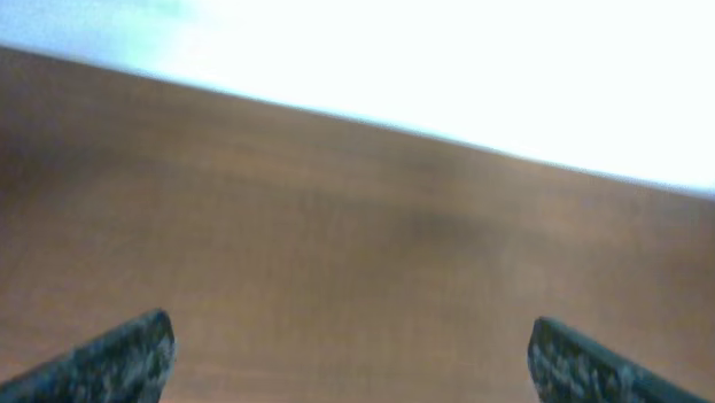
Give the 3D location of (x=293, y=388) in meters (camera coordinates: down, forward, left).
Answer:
(0.198, 0.393, 0.068)

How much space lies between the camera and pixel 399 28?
0.476 metres

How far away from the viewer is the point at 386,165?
572mm

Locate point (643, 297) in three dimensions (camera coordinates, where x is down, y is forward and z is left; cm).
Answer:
(13.9, 52.8, -41.1)

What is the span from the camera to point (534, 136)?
23.63 inches

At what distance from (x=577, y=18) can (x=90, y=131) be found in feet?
2.128

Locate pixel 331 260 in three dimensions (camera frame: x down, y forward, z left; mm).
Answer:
(75, 477, 34)

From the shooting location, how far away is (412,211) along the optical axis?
53.7cm

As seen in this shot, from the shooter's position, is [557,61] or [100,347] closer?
[100,347]

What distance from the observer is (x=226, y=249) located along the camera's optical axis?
1.507 ft

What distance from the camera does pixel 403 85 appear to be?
548 mm

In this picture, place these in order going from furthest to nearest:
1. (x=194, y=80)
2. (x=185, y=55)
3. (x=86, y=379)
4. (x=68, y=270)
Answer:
(x=194, y=80), (x=185, y=55), (x=68, y=270), (x=86, y=379)

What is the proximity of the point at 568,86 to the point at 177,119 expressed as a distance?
22.18 inches

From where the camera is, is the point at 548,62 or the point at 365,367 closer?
the point at 365,367

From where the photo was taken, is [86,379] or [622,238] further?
[622,238]

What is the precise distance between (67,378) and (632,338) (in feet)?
2.033

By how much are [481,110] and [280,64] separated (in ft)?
1.015

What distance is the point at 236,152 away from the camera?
538 millimetres

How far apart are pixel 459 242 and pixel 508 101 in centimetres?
22.3

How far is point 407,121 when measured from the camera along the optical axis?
60.6cm

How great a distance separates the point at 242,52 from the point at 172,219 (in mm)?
255

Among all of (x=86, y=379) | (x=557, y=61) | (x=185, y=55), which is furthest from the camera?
(x=185, y=55)

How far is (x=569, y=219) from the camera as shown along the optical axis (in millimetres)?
581
